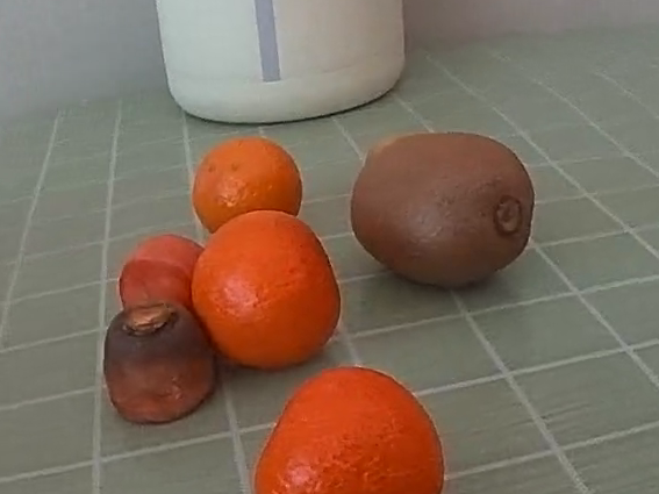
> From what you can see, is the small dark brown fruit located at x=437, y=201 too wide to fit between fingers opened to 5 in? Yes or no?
no
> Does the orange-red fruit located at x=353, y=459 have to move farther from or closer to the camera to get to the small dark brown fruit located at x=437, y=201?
farther
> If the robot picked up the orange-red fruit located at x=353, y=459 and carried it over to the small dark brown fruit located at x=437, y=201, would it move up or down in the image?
up
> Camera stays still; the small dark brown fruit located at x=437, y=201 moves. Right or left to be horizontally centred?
left
